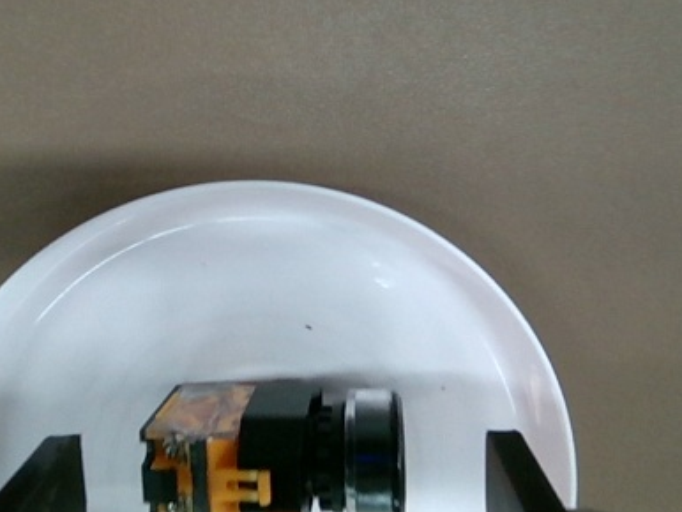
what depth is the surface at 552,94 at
Estimated at 8.0 inches.

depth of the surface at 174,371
Roughly 8.0 inches.

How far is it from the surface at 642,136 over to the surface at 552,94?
Around 1.2 inches, point to point.

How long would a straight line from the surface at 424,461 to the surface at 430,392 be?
It comes to 0.9 inches.

